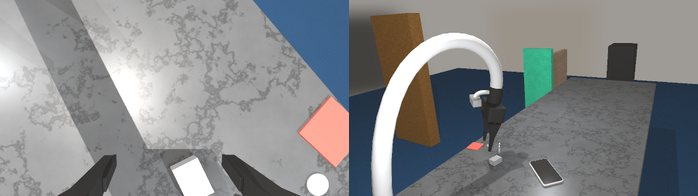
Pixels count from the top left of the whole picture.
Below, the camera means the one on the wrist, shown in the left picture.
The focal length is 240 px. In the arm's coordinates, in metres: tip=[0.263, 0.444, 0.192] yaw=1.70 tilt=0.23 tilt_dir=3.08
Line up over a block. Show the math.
Block: at (192, 179)
Where the gripper would land: (160, 146)
Error right in the image ≈ 0.031 m
Error up in the image ≈ -0.032 m
Image right, in the arm's axes = (cos(yaw), sin(yaw)) = (cos(1.70), sin(1.70)) = (-0.129, 0.992)
Image up, in the arm's axes = (-sin(yaw), cos(yaw)) = (-0.992, -0.129)
Move = error right * image right + error up * image up = 0.031 * (-0.129, 0.992) + (-0.032) * (-0.992, -0.129) = (0.028, 0.035) m
Target = tip + move = (0.263, 0.444) + (0.028, 0.035) = (0.291, 0.479) m
Distance to move = sqrt(0.028^2 + 0.035^2) = 0.045 m
Lined up before the move (within 0.02 m)? 0.045 >= 0.02, so no
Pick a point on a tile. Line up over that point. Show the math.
Tile: at (330, 131)
Where the gripper would land: (160, 146)
Error right in the image ≈ 0.192 m
Error up in the image ≈ 0.015 m
Image right, in the arm's axes = (cos(yaw), sin(yaw)) = (cos(1.70), sin(1.70)) = (-0.129, 0.992)
Image up, in the arm's axes = (-sin(yaw), cos(yaw)) = (-0.992, -0.129)
Move = error right * image right + error up * image up = 0.192 * (-0.129, 0.992) + 0.015 * (-0.992, -0.129) = (-0.040, 0.189) m
Target = tip + move = (0.263, 0.444) + (-0.040, 0.189) = (0.223, 0.633) m
Distance to move = sqrt((-0.040)^2 + 0.189^2) = 0.193 m
Lined up before the move (within 0.02 m)? 0.193 >= 0.02, so no
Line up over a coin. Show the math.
Coin: at (317, 184)
Where the gripper would land: (160, 146)
Error right in the image ≈ 0.176 m
Error up in the image ≈ -0.043 m
Image right, in the arm's axes = (cos(yaw), sin(yaw)) = (cos(1.70), sin(1.70)) = (-0.129, 0.992)
Image up, in the arm's axes = (-sin(yaw), cos(yaw)) = (-0.992, -0.129)
Move = error right * image right + error up * image up = 0.176 * (-0.129, 0.992) + (-0.043) * (-0.992, -0.129) = (0.020, 0.180) m
Target = tip + move = (0.263, 0.444) + (0.020, 0.180) = (0.283, 0.624) m
Distance to move = sqrt(0.020^2 + 0.180^2) = 0.181 m
Lined up before the move (within 0.02 m)? 0.181 >= 0.02, so no
